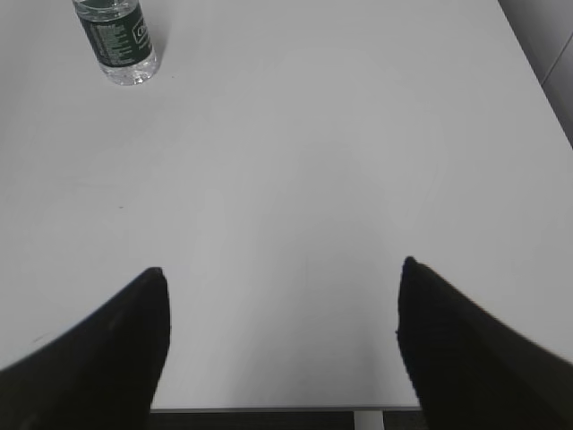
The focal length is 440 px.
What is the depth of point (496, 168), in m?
0.428
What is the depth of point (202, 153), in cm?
43.1
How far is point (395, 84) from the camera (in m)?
0.495
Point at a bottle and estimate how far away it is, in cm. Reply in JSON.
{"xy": [117, 37], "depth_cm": 43.3}
